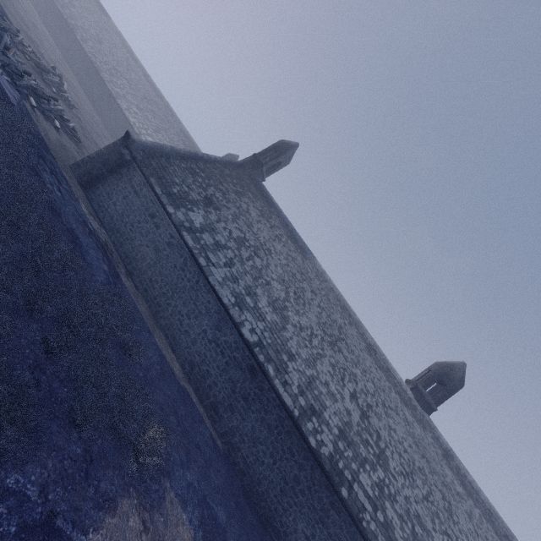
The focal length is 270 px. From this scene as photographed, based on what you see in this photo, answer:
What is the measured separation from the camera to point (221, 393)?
10859 millimetres

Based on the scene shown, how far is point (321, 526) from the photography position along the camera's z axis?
9.79 meters

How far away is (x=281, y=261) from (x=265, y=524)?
37.7 ft

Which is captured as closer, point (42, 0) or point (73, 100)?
point (73, 100)

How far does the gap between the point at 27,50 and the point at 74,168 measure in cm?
1318

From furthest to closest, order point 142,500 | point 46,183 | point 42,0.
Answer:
point 42,0
point 46,183
point 142,500

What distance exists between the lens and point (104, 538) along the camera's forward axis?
4285mm

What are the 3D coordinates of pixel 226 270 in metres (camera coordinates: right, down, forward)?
(-2.04, 0.02, 12.69)

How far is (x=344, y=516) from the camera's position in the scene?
9.84 metres

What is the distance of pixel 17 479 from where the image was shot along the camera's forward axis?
3686mm

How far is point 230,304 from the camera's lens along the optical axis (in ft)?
38.2

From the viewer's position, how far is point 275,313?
1312 centimetres

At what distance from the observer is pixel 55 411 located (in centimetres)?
439

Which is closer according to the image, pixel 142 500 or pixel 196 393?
pixel 142 500

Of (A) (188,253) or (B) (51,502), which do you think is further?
(A) (188,253)

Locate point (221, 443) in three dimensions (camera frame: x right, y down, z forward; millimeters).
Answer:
(-1901, 6645, 10398)

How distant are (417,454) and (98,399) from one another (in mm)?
15611

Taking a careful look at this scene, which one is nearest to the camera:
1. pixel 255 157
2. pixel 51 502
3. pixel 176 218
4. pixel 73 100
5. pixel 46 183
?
pixel 51 502

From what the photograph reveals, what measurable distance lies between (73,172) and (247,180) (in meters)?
9.89

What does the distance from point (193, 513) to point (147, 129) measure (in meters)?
38.8

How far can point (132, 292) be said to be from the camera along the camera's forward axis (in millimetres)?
11031

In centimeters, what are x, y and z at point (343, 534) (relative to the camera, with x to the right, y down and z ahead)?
(263, 949, 972)

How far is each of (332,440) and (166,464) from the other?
6958 millimetres
